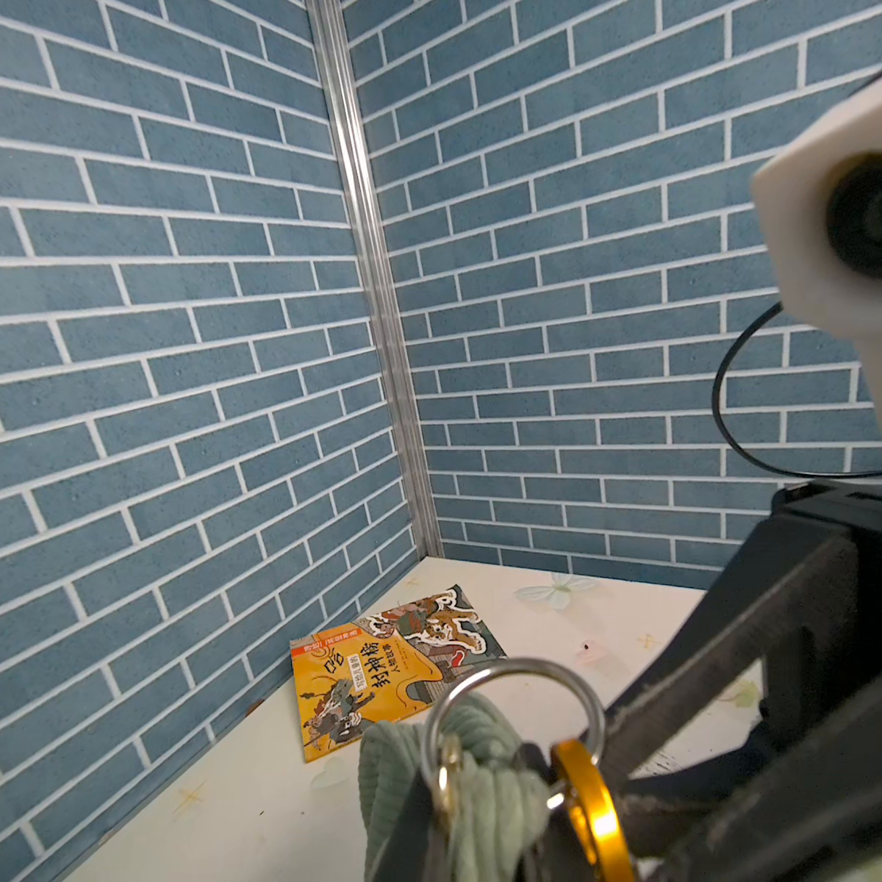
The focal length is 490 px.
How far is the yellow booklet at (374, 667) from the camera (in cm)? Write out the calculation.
Real size ≈ 22.4 cm
Opposite edges: (298, 703), (481, 619)
Size in pixels = √((481 - 298)² + (703 - 619)²) = 201 px
Distance = focal length × real size / size in pixels = 490 × 22.4 / 201 = 54.6 cm
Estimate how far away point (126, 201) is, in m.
0.474
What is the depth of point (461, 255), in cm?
69.8
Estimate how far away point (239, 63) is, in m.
0.573
